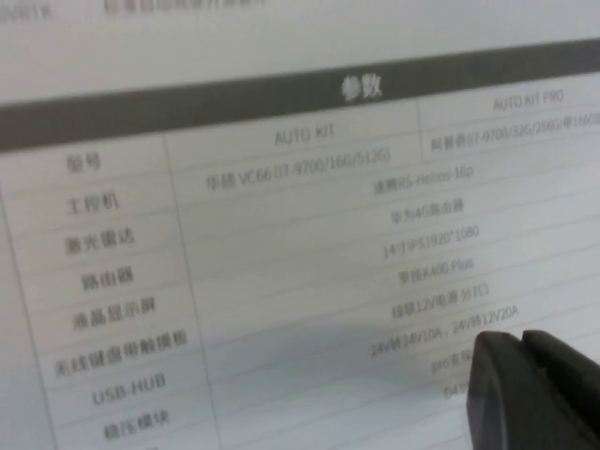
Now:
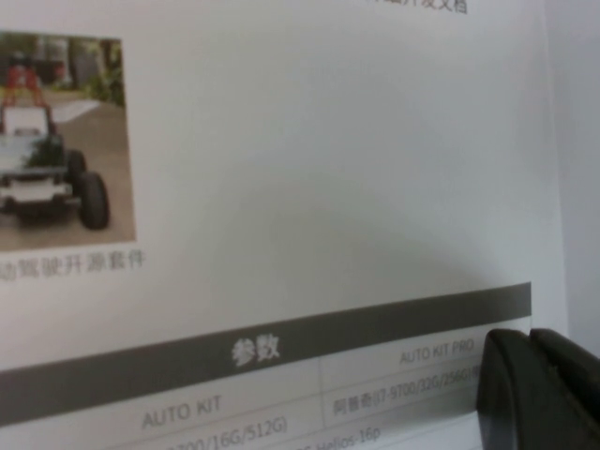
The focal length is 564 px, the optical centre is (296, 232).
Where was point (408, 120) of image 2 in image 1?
out of view
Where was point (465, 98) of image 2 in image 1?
out of view
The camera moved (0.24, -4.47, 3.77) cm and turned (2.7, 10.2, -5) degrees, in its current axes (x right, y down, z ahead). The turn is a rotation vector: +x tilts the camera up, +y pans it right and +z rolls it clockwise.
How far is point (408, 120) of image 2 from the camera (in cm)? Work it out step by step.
Same point in image 1: out of view, so can't triangulate
Depth ~ 11.4 cm
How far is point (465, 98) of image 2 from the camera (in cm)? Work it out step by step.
Same point in image 1: out of view, so can't triangulate
Depth ~ 12.0 cm
